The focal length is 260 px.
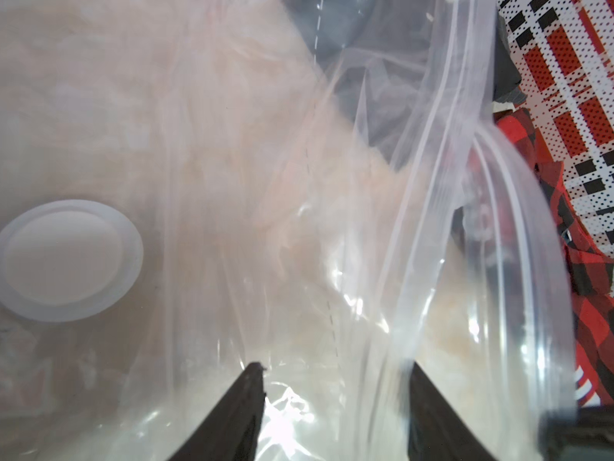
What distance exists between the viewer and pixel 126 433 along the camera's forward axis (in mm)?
134

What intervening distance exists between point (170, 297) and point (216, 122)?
0.371 feet

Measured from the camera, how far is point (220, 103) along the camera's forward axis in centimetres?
19.3

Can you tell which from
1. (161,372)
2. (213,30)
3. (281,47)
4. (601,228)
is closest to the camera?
(161,372)

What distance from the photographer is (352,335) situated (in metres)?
0.189

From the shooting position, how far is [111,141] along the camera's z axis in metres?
0.162

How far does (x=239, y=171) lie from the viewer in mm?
186

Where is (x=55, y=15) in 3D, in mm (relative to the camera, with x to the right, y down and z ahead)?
(-150, -121, 167)

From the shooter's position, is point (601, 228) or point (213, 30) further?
point (601, 228)

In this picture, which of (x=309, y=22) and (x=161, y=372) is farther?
(x=309, y=22)

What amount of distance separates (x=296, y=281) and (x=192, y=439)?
121mm

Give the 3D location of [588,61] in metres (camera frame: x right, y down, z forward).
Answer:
(0.420, -0.236, 0.344)

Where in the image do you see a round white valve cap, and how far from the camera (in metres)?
(64, 260), 0.142 metres

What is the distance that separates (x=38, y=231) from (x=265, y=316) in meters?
0.123

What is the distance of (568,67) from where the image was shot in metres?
0.364

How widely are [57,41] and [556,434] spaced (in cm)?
29.9

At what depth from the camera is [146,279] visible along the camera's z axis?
15.2 cm

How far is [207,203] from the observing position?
17.4 centimetres
